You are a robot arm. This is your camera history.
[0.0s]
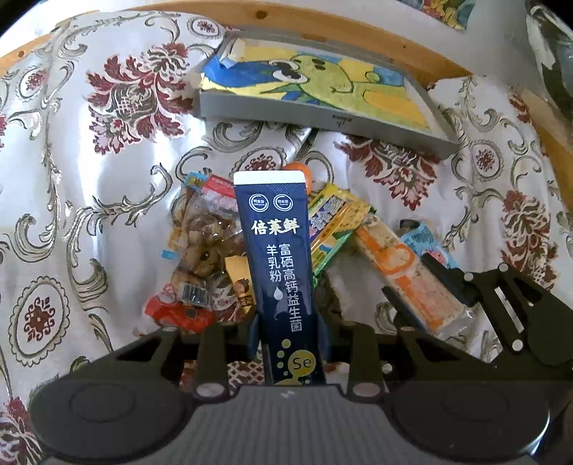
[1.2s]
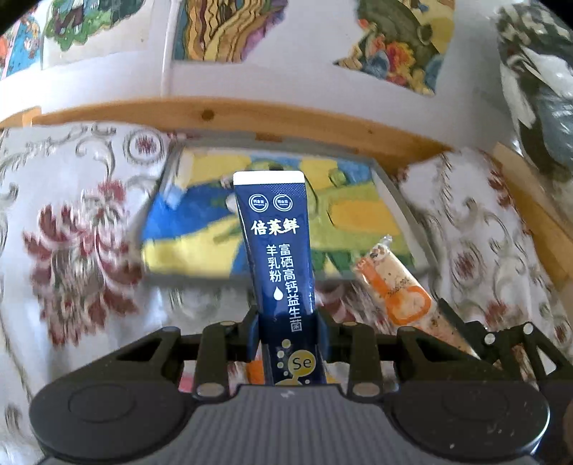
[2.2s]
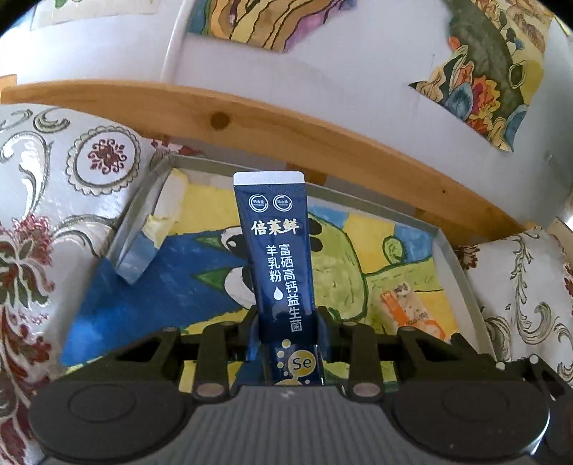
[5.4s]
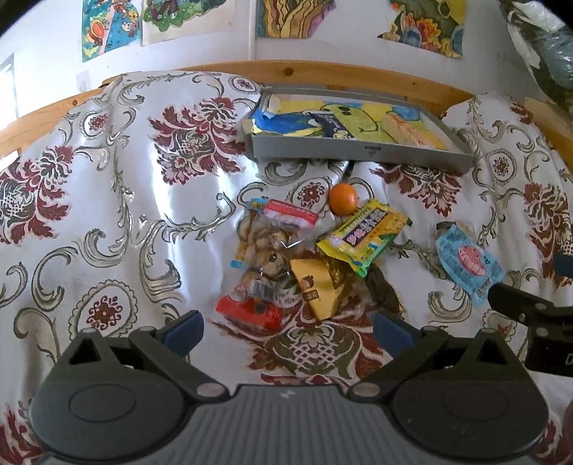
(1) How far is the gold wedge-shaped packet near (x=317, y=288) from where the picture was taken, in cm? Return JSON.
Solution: {"answer_cm": 23.6}
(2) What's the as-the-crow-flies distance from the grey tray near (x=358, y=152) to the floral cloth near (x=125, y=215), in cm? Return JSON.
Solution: {"answer_cm": 30.7}
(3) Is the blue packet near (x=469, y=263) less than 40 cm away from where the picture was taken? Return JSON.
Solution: {"answer": true}
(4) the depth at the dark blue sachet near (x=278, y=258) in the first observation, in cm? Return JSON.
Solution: {"answer_cm": 12.6}
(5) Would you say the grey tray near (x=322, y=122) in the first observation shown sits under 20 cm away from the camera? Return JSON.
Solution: {"answer": false}
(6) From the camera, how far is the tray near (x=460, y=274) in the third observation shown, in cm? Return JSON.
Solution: {"answer_cm": 27.6}
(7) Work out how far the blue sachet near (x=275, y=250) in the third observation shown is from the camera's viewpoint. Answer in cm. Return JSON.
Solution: {"answer_cm": 12.2}
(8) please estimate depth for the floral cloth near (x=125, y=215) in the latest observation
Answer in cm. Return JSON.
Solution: {"answer_cm": 25.3}
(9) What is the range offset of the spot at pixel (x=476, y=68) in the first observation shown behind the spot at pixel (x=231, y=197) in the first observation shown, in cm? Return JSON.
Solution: {"answer_cm": 17.8}
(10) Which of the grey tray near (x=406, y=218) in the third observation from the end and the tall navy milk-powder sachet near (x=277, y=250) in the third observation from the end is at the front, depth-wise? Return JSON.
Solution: {"answer": "tall navy milk-powder sachet"}
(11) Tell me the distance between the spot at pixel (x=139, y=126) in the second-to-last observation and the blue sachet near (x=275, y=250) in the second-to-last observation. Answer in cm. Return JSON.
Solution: {"answer_cm": 22.3}
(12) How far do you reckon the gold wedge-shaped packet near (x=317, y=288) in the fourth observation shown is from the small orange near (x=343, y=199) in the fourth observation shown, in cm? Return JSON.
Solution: {"answer_cm": 10.8}
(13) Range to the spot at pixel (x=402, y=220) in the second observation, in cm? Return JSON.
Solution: {"answer_cm": 38.5}
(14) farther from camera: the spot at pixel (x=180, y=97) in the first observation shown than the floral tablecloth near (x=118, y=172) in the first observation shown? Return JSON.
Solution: {"answer": true}
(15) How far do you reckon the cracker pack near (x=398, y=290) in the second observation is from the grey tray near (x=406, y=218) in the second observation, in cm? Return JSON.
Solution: {"answer_cm": 23.0}
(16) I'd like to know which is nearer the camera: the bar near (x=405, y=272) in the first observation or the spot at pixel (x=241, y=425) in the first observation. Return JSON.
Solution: {"answer": "spot at pixel (x=241, y=425) in the first observation"}
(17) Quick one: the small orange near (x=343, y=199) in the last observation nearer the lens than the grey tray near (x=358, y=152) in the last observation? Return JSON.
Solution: {"answer": true}
